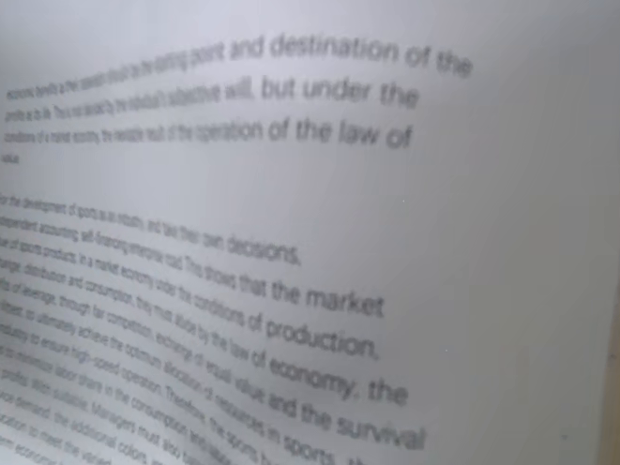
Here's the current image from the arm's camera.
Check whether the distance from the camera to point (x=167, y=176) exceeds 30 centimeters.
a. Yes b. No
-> b
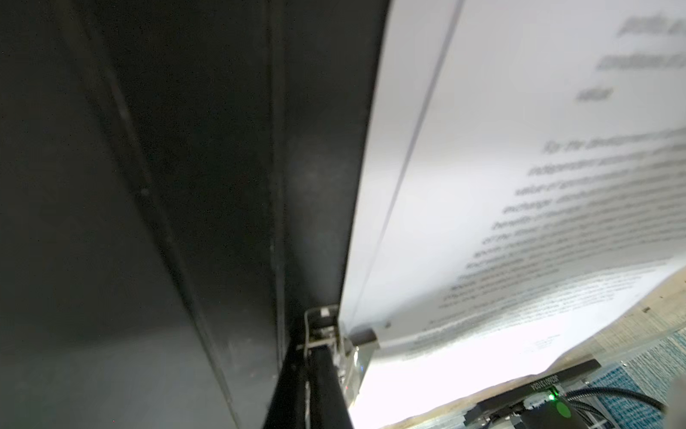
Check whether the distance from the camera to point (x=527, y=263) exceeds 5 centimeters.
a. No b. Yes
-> b
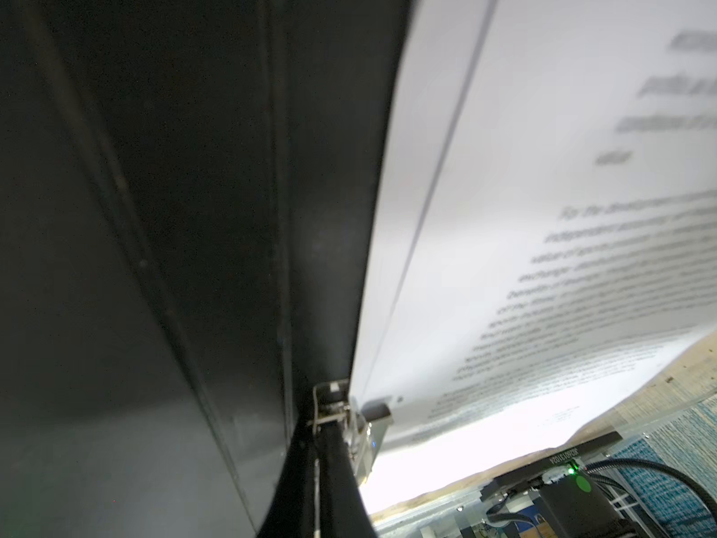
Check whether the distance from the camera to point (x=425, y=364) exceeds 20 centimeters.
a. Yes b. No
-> b
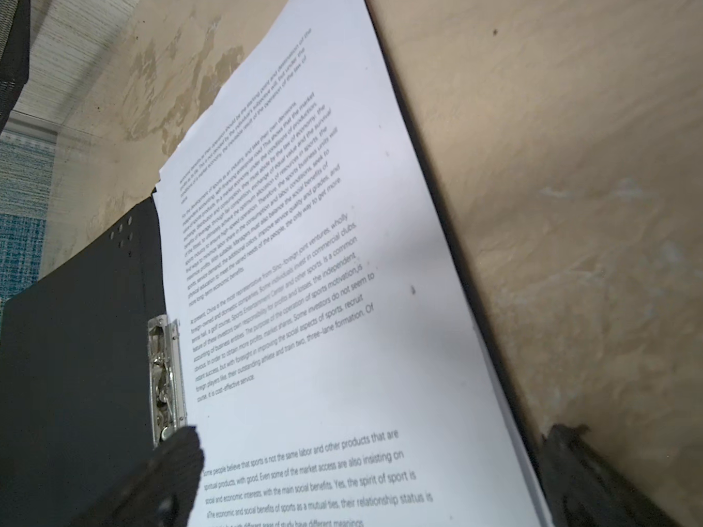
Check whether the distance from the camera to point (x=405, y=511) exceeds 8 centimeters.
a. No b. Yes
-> b
